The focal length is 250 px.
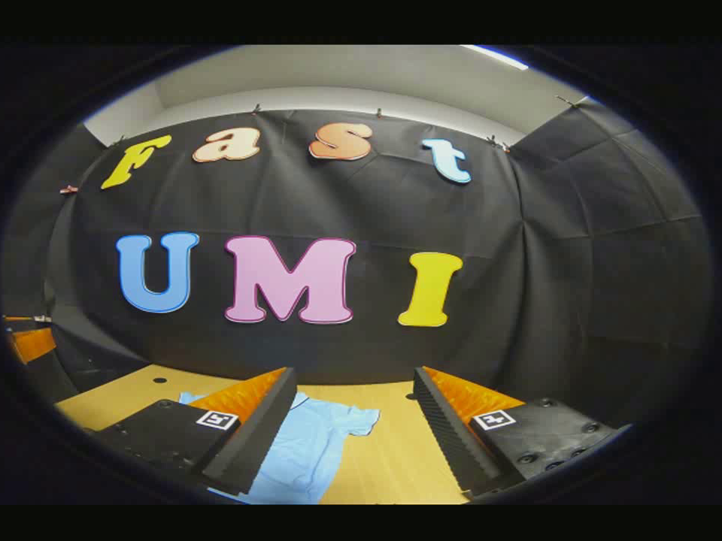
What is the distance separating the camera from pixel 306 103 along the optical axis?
3.183 feet

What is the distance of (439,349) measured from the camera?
781 millimetres

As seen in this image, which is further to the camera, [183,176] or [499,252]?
[499,252]

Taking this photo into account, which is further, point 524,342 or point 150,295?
point 524,342

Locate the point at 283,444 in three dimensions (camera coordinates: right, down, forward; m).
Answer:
(-0.175, 0.455, 0.395)

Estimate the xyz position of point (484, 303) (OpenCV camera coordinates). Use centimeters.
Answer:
(45.2, 13.2, 78.6)

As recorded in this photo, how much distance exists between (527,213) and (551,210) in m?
0.119

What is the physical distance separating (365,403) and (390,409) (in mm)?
85

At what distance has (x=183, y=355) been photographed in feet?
1.987

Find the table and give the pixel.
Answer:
(398, 458)

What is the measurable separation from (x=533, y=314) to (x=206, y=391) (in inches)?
46.62

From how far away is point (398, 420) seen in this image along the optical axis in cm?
55.1

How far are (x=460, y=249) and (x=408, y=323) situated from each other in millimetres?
330

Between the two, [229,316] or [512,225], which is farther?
[512,225]

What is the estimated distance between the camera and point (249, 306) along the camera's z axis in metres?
0.626

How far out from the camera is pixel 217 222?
0.617 meters

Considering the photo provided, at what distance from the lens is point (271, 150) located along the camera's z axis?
63.9 cm

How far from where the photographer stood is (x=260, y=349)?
0.652m
